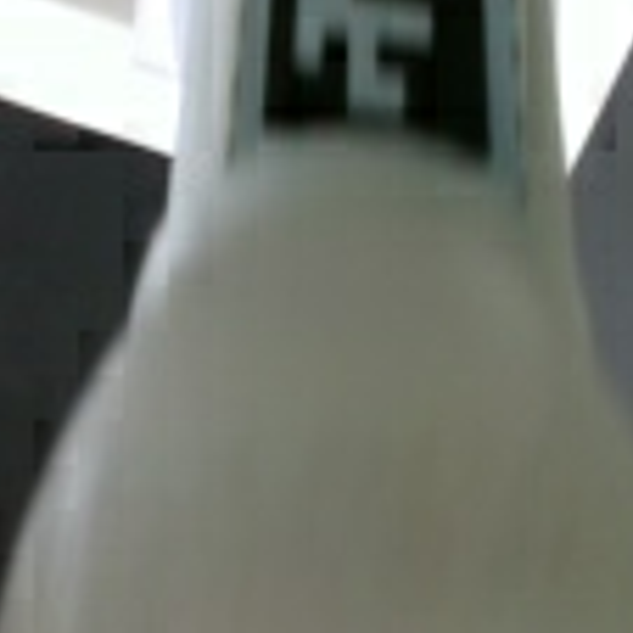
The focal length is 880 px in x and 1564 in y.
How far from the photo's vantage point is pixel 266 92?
0.080m

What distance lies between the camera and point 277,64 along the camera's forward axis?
0.265 ft

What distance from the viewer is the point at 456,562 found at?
0.066 m

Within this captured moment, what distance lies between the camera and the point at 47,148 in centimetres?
23.9

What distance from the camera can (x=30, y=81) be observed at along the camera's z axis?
18.0cm

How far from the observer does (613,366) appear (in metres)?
0.280

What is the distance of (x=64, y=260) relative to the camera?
26.4 cm

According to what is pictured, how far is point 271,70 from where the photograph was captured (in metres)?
0.081

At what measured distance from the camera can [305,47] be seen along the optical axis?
0.082 meters

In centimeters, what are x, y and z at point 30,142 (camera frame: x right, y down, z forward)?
(-7.8, -2.7, 23.8)

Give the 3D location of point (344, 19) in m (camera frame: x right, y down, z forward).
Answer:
(0.003, -0.016, 0.083)
